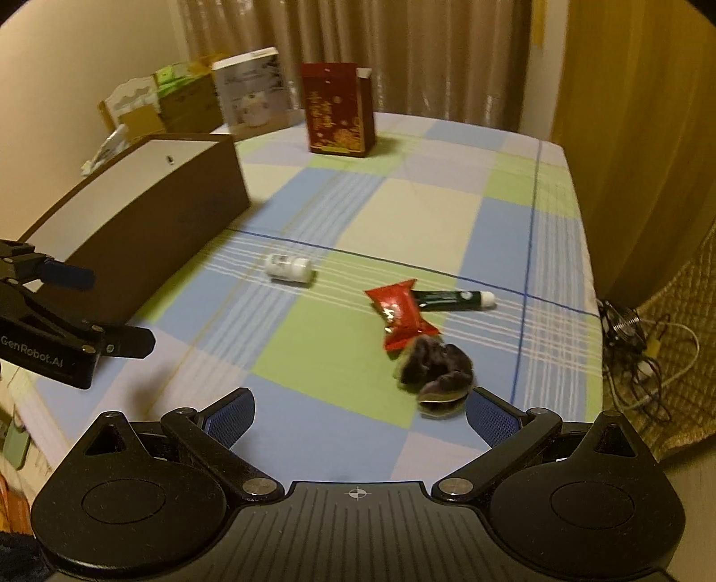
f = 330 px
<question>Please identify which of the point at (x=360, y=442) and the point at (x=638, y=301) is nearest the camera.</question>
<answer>The point at (x=360, y=442)</answer>
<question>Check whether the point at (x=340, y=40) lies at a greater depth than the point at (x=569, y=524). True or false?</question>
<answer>True</answer>
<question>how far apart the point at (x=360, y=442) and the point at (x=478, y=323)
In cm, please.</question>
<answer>15.9 centimetres</answer>
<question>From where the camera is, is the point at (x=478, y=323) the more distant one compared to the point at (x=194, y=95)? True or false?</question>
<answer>False</answer>
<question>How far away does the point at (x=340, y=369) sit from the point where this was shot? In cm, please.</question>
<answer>29.4 centimetres</answer>
